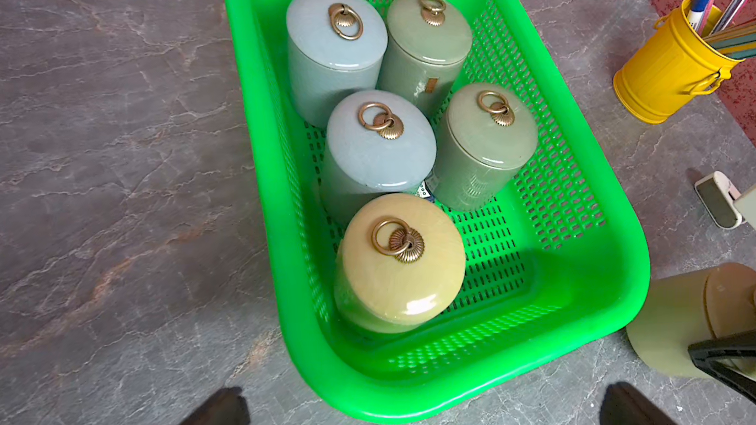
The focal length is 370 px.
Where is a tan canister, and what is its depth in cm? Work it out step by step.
Pixel: (399, 265)
Opposite edges: (337, 260), (465, 268)
Size in the image = sqrt((465 - 337)**2 + (268 - 260)**2) = 128 px
Real size ~ 8.0 cm
Distance from the camera = focal length * real size / size in the image = 370 * 8.0 / 128 = 23.1 cm
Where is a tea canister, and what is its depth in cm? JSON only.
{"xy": [700, 317], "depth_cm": 27.6}
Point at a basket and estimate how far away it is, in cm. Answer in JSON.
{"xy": [403, 405], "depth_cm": 18.9}
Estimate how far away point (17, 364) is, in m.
0.226
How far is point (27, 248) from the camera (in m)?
0.252
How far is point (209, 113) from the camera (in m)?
0.332
